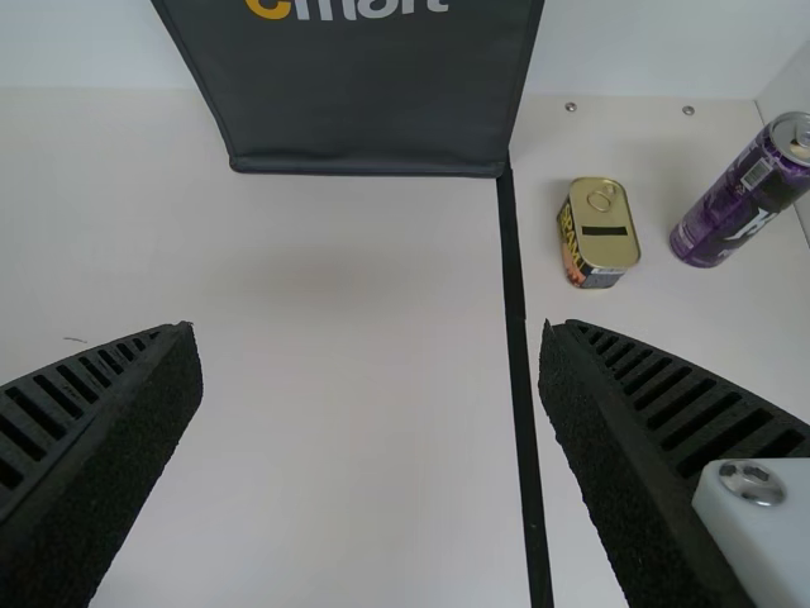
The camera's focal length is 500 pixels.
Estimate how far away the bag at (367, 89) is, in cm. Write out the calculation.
Real span ≈ 29.4 cm
Edge pixels: (199, 89), (522, 89)
Span in the image = 522 − 199 = 323 px
Distance from the camera = focal length × real span ÷ span in the image = 500 × 29.4 ÷ 323 = 45.5 cm
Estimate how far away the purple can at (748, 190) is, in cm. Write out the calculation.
Real span ≈ 5.2 cm
Edge pixels: (727, 170), (775, 215)
Span in the image = √((775 − 727)² + (215 − 170)²) = 66 px
Distance from the camera = focal length × real span ÷ span in the image = 500 × 5.2 ÷ 66 = 39.4 cm
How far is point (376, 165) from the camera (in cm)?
53.5
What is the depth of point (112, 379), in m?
0.09
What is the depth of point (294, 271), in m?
0.49
